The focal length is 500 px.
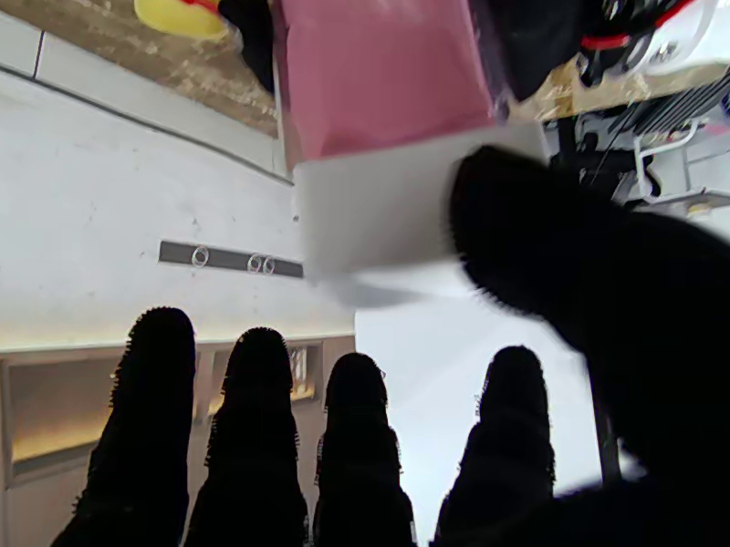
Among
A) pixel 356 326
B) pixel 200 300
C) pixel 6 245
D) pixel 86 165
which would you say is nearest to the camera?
pixel 6 245

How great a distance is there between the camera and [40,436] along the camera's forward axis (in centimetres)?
58.3

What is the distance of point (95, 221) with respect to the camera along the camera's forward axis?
2.176 ft

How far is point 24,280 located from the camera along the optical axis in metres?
0.585

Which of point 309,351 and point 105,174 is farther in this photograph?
point 309,351

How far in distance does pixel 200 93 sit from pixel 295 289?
1.457ft

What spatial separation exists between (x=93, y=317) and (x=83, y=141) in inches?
9.26

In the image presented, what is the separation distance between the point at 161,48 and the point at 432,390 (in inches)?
38.28

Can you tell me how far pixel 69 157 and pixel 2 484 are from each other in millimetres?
394

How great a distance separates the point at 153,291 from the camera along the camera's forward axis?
0.731m

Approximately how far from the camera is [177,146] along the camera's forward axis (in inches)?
31.03

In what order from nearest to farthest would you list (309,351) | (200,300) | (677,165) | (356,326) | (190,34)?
1. (190,34)
2. (200,300)
3. (309,351)
4. (356,326)
5. (677,165)

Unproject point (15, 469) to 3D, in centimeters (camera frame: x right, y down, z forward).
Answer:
(-38.9, 21.8, 55.4)

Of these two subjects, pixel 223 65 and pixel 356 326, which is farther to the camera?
pixel 356 326

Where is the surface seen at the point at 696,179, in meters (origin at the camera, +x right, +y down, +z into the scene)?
(1.298, -0.370, 1.937)

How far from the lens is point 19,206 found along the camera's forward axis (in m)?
0.586

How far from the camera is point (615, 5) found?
0.210m

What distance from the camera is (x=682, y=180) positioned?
1.926 metres

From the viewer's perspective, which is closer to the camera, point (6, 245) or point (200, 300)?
point (6, 245)

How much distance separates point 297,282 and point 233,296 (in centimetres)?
18.6

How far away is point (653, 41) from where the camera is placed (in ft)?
0.734

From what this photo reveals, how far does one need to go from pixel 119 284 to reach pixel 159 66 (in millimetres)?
296

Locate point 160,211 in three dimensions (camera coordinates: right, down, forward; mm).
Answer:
(-310, -95, 751)
